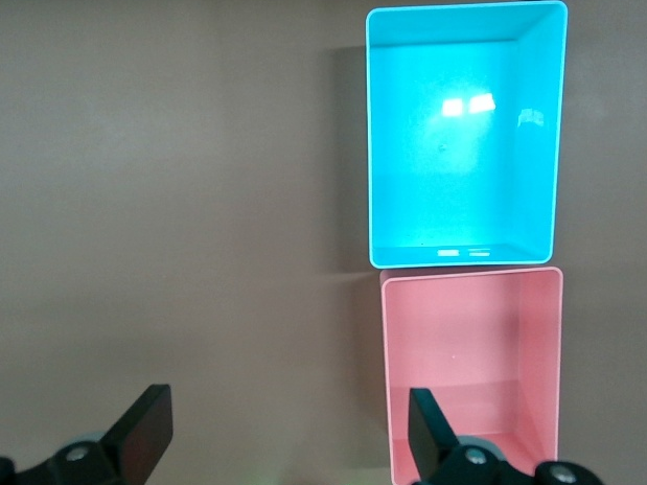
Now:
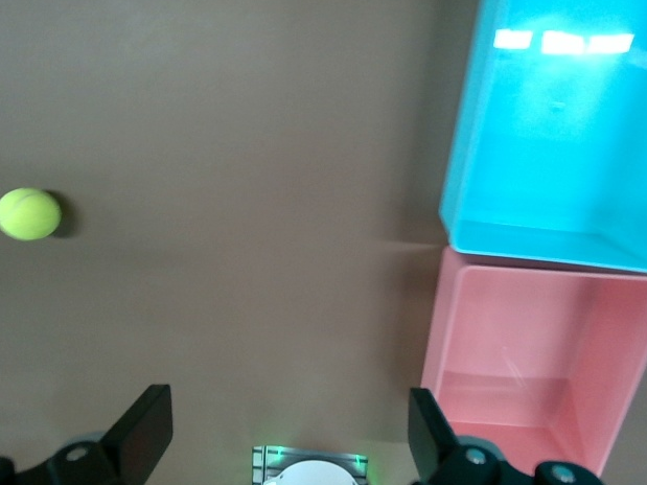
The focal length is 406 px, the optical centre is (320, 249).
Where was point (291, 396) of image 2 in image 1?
[271, 433]
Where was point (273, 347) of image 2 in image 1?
[248, 386]
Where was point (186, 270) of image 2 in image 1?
[165, 324]
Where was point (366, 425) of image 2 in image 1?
[345, 454]
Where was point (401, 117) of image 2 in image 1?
[326, 173]
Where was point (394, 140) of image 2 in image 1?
[323, 191]
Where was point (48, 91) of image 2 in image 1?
[44, 189]
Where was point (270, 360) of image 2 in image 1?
[247, 399]
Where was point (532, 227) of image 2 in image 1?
[451, 246]
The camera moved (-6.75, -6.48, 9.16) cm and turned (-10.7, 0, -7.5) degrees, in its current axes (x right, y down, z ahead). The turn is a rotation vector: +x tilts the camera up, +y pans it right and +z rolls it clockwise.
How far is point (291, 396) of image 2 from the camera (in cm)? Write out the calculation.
Match in image 1: (271, 433)
Lens distortion: small
Corrected for the turn = (271, 433) rotated by (10.7, 0, 7.5) degrees = (257, 341)
Shift in y = 341 − 396 = -55 px
Pixels from centre = 341 − 249 = 92 px
Depth = (focal length × move down − pixels from centre × move ahead) / shift = (406 × (-6.48) − 92 × 9.16) / (-55) = (-2630.88 − 842.72) / (-55) = -3473.6 / (-55) = 63.2 cm
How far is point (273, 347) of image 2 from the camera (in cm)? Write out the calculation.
Match in image 1: (248, 386)
Lens distortion: small
Corrected for the turn = (248, 386) rotated by (10.7, 0, 7.5) degrees = (239, 296)
Shift in y = 296 − 347 = -51 px
Pixels from centre = 296 − 249 = 47 px
Depth = (focal length × move down − pixels from centre × move ahead) / shift = (406 × (-6.48) − 47 × 9.16) / (-51) = (-2630.88 − 430.52) / (-51) = -3061.4 / (-51) = 60.0 cm
